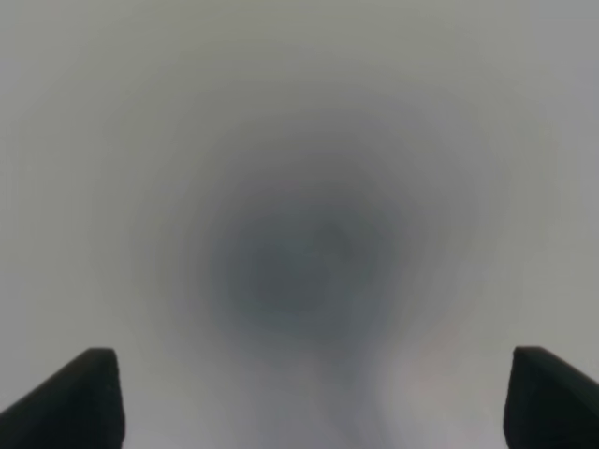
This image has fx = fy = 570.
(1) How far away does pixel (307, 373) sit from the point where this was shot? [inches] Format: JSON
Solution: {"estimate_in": 10.1}
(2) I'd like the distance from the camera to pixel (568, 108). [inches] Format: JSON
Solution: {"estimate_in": 10.0}
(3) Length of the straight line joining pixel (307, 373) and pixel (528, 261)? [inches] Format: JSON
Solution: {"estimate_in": 4.3}
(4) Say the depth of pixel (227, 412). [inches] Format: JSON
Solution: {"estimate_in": 9.9}
